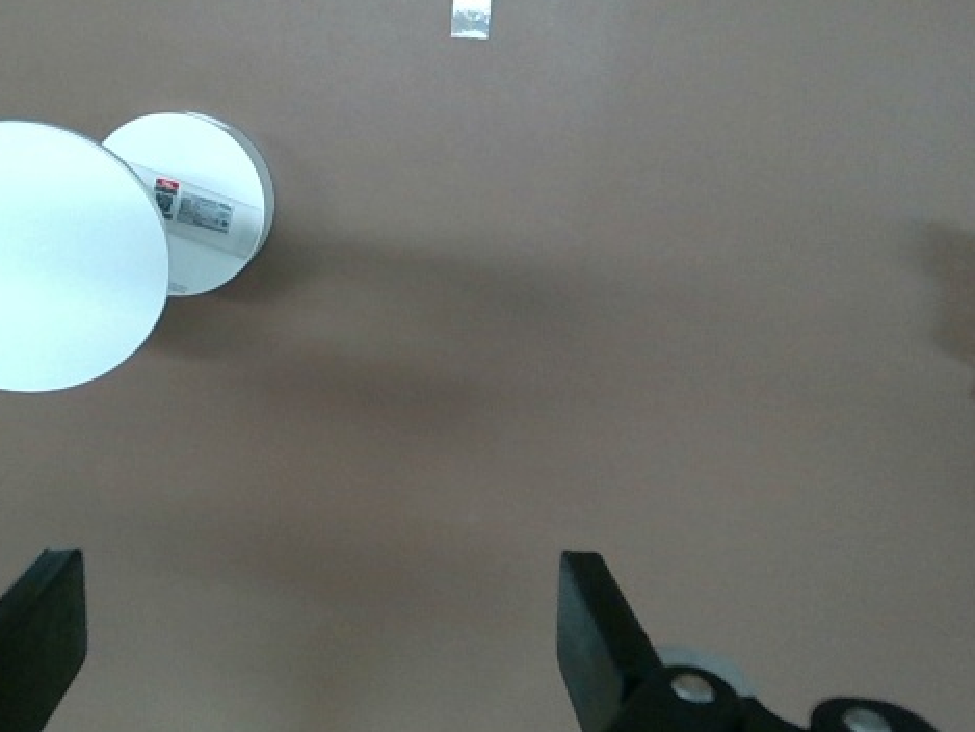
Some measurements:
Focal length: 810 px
- the white round stand near (17, 254) axial distance ahead of gripper: 17.1cm
- the white round stand near (17, 254) left-right offset relative to the gripper: 13.7cm to the left
- Vertical gripper aim correction toward the white round stand near (17, 254) (wrist cam): up
